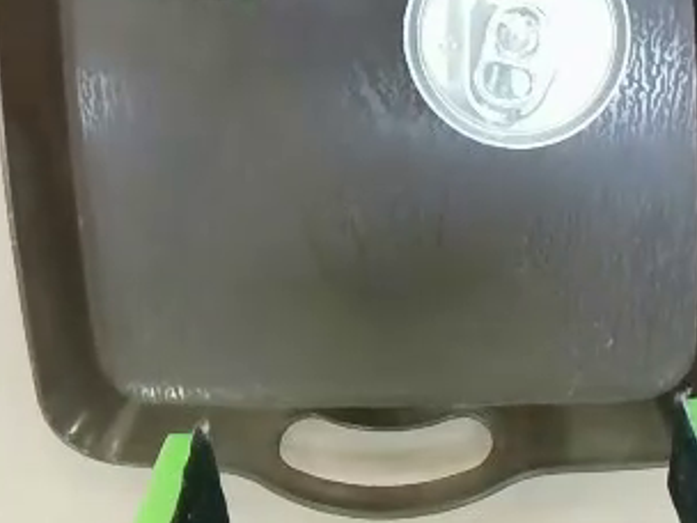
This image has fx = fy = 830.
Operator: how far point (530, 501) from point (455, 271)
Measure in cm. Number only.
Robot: 10.8
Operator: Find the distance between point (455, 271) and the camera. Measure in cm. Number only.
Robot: 31.6
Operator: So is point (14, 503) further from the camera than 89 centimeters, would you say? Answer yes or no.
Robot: no
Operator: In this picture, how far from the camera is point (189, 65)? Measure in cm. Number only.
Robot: 31.5
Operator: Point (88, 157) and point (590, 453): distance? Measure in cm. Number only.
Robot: 23.3
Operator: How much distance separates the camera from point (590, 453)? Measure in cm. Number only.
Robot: 30.6
